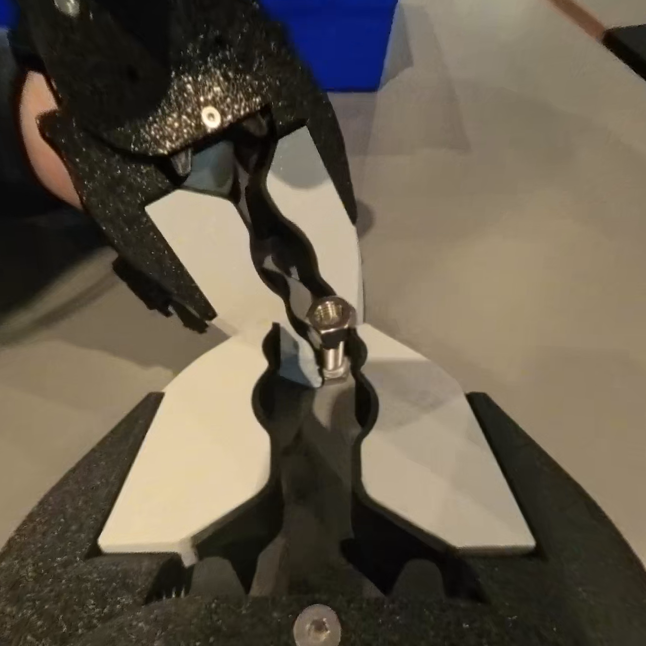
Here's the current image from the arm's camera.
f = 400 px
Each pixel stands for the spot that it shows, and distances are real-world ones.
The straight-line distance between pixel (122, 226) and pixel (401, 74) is 289 mm.
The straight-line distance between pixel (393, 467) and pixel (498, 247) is 185 mm.
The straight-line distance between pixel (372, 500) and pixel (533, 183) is 252 mm.
